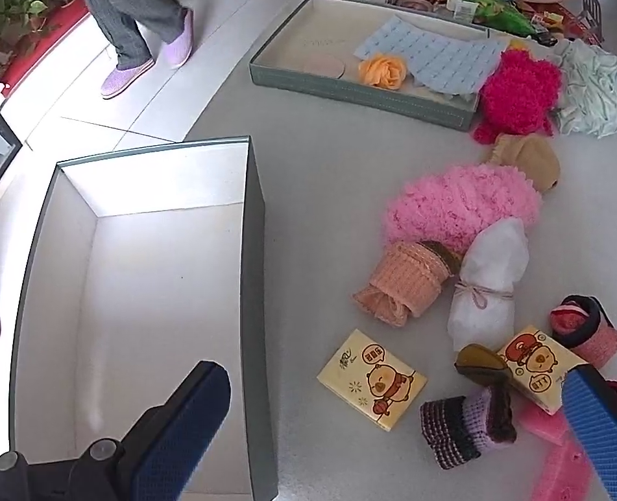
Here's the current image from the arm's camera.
> If I'm looking through this camera, how far away is point (351, 356) in mm?
Seen from the camera, point (351, 356) lies at a depth of 311mm.
> From the camera, how far is the shallow grey tray near (364, 93) in mm?
The range from the camera to the shallow grey tray near (364, 93) is 440mm.
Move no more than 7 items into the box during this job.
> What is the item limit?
7 items
> Depth estimate for the point near (559, 476), please. Measure in mm.
The estimated depth of the point near (559, 476) from the camera is 243mm.
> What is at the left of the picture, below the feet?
It is an empty open box with a pale inside and grey outer sides.
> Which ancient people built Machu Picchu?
The Inca
> In this picture, how far from the camera is the blue sheet near (436, 58) in mm?
As far as I can tell, the blue sheet near (436, 58) is 482mm from the camera.
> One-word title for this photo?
Sorting
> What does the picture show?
A gripper is over a grey surface with open boxes, soft bundles and small cartoon-printed packets, while someone stands nearby.
